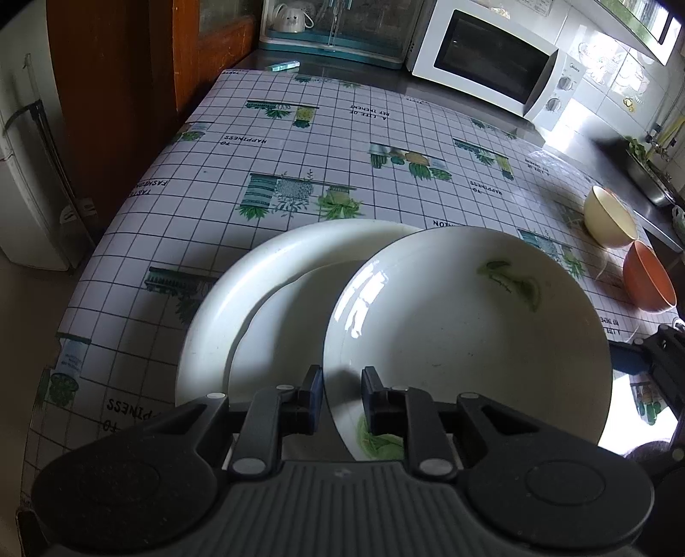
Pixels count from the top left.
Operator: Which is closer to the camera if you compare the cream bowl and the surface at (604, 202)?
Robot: the cream bowl
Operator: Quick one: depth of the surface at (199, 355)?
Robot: 14.9 cm
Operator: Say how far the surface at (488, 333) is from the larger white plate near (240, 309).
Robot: 15.2 cm
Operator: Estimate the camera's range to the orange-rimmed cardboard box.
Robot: This photo doesn't show any orange-rimmed cardboard box.
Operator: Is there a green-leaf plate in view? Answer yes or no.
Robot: yes
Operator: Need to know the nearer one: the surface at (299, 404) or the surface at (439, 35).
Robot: the surface at (299, 404)
